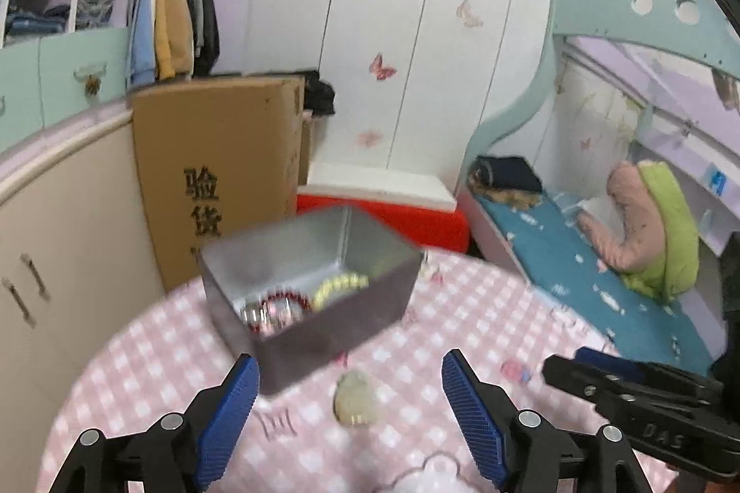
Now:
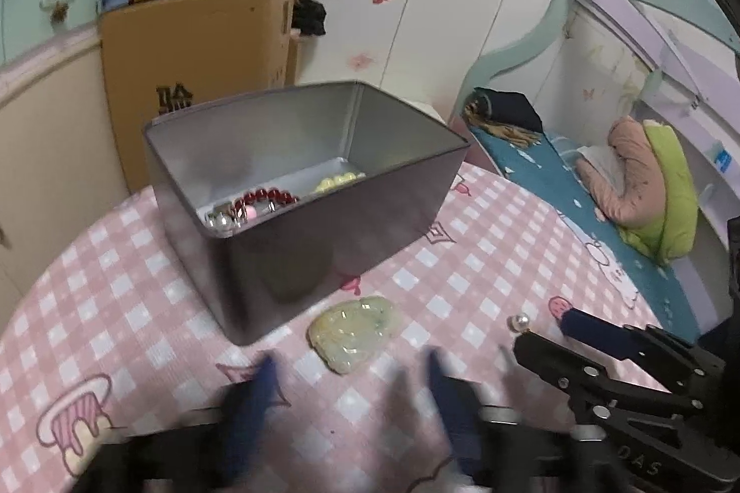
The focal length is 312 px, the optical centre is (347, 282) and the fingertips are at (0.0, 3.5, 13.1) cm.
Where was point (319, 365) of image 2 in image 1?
[317, 411]
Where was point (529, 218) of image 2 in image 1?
[496, 295]
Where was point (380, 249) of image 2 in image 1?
[364, 333]
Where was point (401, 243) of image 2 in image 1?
[379, 327]
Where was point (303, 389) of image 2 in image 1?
[305, 425]
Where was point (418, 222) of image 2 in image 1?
[394, 311]
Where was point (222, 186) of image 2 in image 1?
[250, 283]
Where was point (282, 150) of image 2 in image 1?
[294, 257]
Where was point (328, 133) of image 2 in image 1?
[328, 244]
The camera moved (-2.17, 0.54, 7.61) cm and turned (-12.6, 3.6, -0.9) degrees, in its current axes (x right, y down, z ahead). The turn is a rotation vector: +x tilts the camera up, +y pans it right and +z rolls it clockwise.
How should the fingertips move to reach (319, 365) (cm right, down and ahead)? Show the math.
Same point in image 1: (317, 411)
Lens distortion: too large to triangulate
Depth by eye ≈ 13.3 cm
Right of the camera ≈ -1.2 cm
Down from the camera ≈ 3.7 cm
From the fingertips = (right, down, depth) - fingertips = (-1.2, 3.7, 13.3) - (0.0, 3.5, 13.1) = (-1.2, 0.2, 0.2) cm
Between the fingers? yes
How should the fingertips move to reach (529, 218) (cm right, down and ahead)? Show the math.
Same point in image 1: (496, 295)
Lens distortion: too large to triangulate
Depth by eye ≈ 24.3 cm
Right of the camera ≈ 16.5 cm
Down from the camera ≈ -5.8 cm
From the fingertips = (right, down, depth) - fingertips = (16.5, -5.8, 24.3) - (0.0, 3.5, 13.1) = (16.5, -9.3, 11.2) cm
Between the fingers? no
